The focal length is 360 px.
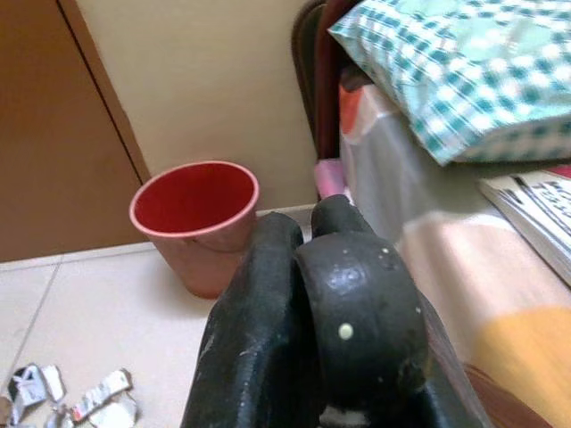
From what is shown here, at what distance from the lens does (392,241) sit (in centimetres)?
46.9

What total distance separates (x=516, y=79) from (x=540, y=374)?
10.15 inches

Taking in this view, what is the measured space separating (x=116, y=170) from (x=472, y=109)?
0.868 metres

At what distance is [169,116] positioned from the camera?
86.0 centimetres

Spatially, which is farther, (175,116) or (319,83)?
(175,116)

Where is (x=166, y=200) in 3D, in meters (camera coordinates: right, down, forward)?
(-0.309, -0.021, 0.933)

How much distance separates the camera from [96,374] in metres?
0.848

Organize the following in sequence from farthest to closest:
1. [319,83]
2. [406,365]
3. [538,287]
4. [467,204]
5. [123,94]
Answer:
[123,94] → [319,83] → [467,204] → [538,287] → [406,365]

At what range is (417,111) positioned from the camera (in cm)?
38.0

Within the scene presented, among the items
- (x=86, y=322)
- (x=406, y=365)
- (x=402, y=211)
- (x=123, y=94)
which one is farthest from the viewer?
(x=86, y=322)

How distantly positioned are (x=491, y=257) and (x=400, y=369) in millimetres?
312

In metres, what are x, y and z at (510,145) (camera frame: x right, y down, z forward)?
(0.217, -0.061, 0.353)

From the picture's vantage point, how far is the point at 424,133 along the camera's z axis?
1.178 ft

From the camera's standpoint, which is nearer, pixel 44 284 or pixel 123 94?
pixel 123 94

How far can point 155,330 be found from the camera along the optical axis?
36.09 inches

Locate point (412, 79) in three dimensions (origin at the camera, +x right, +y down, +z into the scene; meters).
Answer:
(0.141, -0.144, 0.409)

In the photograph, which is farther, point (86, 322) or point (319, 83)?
point (86, 322)

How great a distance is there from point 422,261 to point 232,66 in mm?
604

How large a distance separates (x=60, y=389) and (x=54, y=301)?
0.914 ft

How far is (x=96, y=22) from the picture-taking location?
0.716 m

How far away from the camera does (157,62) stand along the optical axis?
0.777 metres

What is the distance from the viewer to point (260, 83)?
2.701 feet
